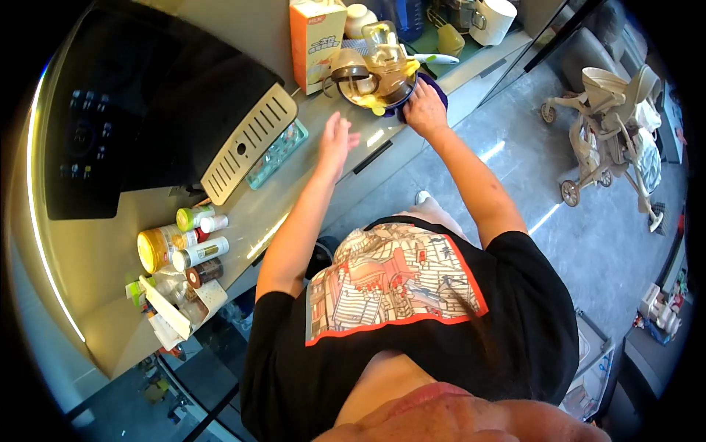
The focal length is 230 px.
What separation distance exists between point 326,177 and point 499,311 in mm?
334

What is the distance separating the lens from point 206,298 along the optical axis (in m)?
0.600

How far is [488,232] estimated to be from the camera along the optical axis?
0.337 metres

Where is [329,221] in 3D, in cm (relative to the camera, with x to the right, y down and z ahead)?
(-16.2, -3.4, 145.6)

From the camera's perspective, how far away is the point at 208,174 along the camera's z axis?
1.386ft

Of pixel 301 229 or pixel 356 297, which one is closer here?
pixel 356 297

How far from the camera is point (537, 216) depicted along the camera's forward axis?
1.099 metres

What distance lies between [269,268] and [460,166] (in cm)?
39.3

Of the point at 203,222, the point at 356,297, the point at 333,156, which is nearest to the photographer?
the point at 356,297

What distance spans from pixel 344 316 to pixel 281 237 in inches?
7.88

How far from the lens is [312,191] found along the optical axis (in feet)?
1.277

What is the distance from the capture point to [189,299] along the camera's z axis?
0.627 metres

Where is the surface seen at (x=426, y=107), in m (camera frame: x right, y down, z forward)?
(0.154, -0.255, 0.419)

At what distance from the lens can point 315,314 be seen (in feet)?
0.830

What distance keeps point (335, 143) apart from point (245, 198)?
0.726 m

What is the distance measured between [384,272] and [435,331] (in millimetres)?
96

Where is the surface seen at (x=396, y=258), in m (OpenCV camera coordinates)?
(0.055, 0.041, 0.295)

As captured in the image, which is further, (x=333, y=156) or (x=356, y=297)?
(x=333, y=156)

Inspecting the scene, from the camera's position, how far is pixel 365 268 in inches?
11.19

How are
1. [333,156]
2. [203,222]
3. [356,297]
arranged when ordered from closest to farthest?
1. [356,297]
2. [333,156]
3. [203,222]

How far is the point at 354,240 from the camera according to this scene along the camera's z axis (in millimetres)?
392

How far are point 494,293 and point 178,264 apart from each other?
0.674m

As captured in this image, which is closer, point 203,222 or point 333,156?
point 333,156
